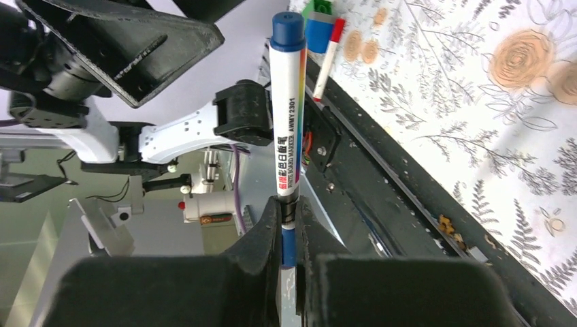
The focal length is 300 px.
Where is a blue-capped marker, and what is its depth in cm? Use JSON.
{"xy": [287, 40], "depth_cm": 7.9}
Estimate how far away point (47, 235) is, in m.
2.749
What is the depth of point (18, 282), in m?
2.918
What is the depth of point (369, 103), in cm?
36.0
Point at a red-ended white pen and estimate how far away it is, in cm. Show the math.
Pixel: (339, 24)
Opposite edges: (315, 101), (341, 18)
Span in pixels = √((341 - 315)² + (101 - 18)²) = 87 px
True span ≈ 12.2 cm
Distance from the camera = focal length · true span / span in pixels = 300 · 12.2 / 87 = 42.1 cm
